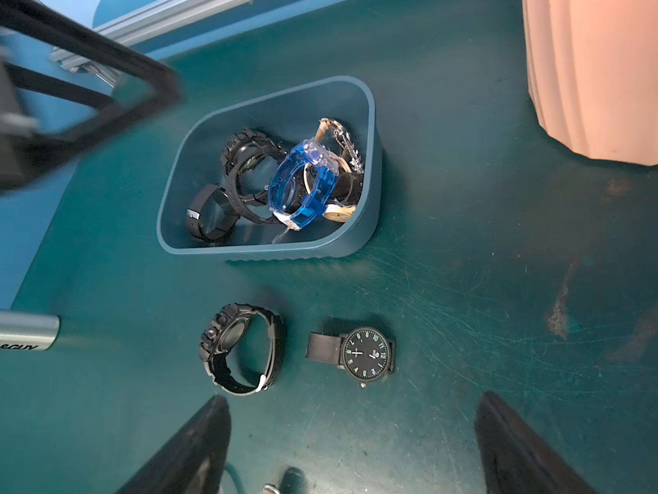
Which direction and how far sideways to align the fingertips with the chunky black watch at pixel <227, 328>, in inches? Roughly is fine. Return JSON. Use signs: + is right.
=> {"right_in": -4}
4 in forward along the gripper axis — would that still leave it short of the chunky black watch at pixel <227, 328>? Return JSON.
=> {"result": true}
